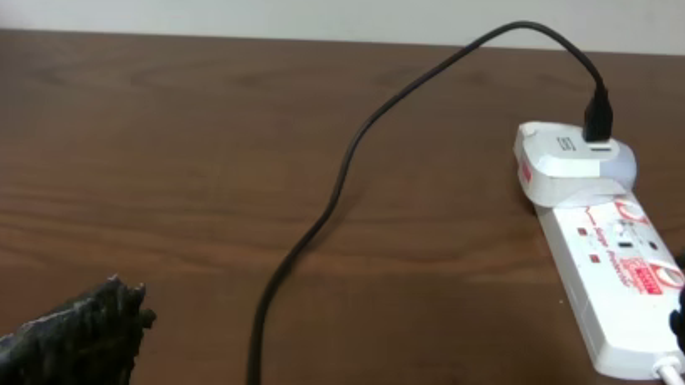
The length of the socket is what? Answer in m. Approx. 0.157 meters.
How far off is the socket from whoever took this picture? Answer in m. Approx. 0.302 meters.
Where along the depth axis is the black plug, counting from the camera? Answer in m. Approx. 0.344 meters.
